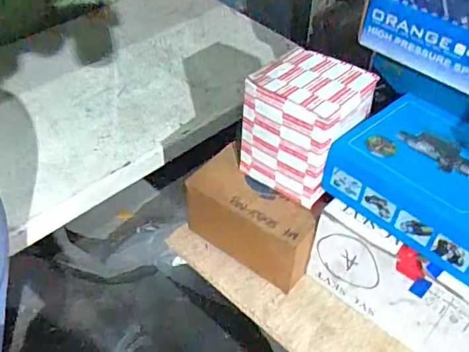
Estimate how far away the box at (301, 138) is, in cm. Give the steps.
Edges: (329, 56), (260, 182)
Actual size ≈ 13.4 cm
Apparent size = √((329 - 260)² + (182 - 56)²) = 144 px
Focal length ≈ 500 px
Depth = focal length × actual size / apparent size = 500 × 13.4 / 144 = 46.5 cm
